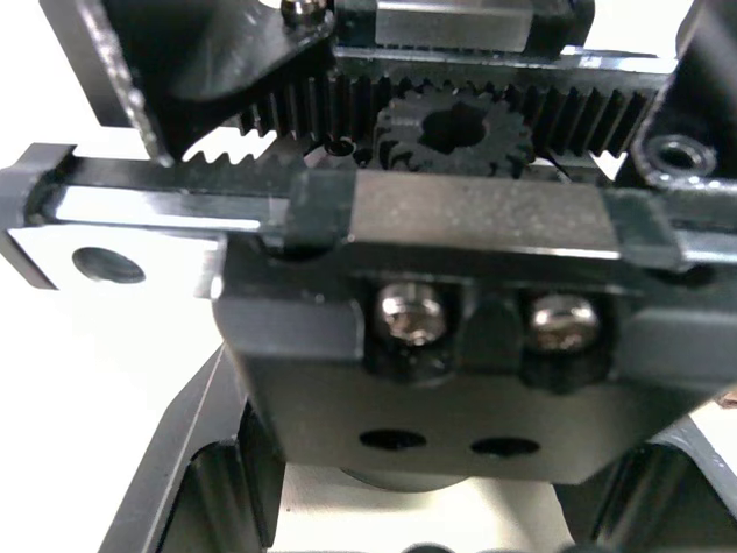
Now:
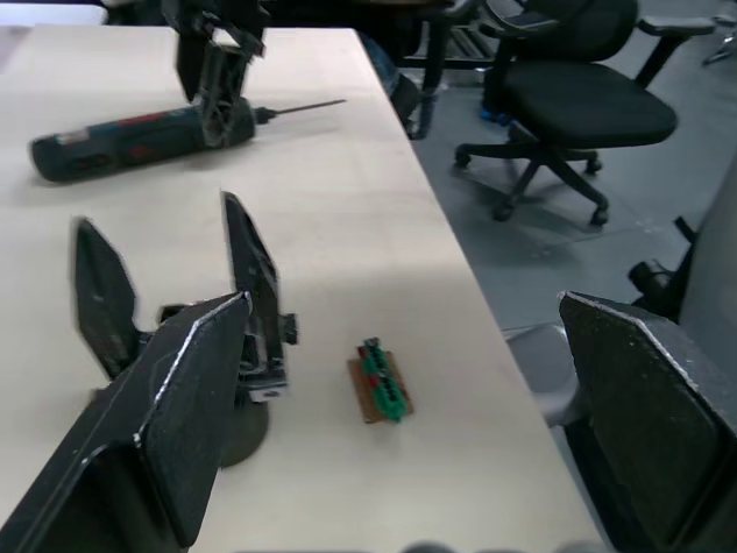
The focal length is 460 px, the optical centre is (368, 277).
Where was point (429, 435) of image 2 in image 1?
out of view
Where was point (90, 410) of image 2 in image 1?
on the gripper
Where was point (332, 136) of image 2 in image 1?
out of view
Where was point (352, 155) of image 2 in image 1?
out of view
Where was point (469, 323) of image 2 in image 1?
out of view
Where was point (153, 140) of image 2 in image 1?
out of view
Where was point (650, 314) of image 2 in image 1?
on the gripper
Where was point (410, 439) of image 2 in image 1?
out of view
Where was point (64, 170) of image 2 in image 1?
out of view
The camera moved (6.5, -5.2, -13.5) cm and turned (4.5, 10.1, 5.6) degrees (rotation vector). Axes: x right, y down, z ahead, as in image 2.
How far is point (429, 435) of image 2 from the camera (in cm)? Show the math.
In image 1: out of view, so can't triangulate
Depth by eye: about 24.0 cm
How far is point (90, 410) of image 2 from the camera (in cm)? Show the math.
In image 1: it moves with the camera, so can't triangulate
Depth by eye: about 6.2 cm
